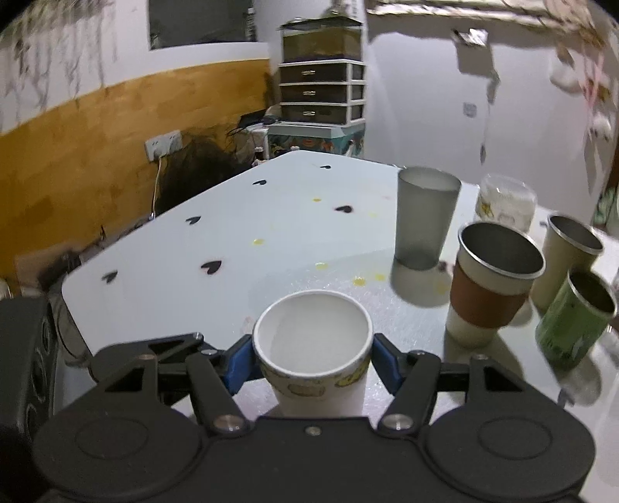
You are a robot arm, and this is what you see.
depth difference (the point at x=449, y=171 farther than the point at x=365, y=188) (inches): 22.3
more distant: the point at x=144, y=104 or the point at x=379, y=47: point at x=379, y=47
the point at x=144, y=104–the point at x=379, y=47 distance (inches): 39.2
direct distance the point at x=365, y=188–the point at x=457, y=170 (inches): 31.5
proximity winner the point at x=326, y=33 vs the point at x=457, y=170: point at x=326, y=33
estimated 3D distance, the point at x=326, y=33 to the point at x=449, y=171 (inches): 31.2
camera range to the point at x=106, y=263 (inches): 15.4
